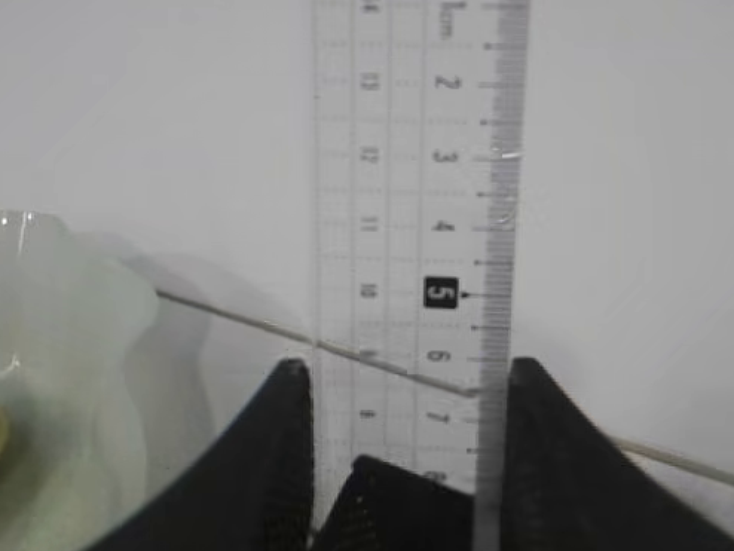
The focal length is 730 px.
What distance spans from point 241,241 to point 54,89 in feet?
0.696

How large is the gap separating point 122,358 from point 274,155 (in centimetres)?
17.3

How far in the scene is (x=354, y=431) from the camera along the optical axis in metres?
0.123

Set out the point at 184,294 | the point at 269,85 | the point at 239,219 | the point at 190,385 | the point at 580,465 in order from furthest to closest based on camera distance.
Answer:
the point at 269,85
the point at 239,219
the point at 184,294
the point at 190,385
the point at 580,465

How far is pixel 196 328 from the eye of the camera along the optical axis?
0.320 meters

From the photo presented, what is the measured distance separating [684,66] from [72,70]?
38.0 centimetres

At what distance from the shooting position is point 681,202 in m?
0.319

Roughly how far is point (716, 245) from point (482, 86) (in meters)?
0.238

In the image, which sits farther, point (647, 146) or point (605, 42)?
point (605, 42)

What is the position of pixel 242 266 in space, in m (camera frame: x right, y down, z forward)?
(-0.057, -0.004, 0.340)

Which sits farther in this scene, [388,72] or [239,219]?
[239,219]

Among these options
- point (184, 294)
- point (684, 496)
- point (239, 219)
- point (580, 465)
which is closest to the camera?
point (580, 465)

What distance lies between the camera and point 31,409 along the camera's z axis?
30.2 centimetres

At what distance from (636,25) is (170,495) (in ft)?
1.361

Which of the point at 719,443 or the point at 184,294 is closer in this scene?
the point at 719,443

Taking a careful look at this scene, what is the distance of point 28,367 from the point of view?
31.2cm

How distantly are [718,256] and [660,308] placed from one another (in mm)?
38

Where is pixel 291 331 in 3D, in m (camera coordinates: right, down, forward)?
(-0.031, 0.023, 0.310)

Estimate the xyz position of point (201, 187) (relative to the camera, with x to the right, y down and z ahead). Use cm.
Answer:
(-8.6, -4.6, 38.4)

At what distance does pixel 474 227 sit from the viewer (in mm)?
106

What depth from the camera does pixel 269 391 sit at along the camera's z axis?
0.105m

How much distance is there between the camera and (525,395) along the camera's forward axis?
102 mm

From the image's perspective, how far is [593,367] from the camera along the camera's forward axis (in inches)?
10.76
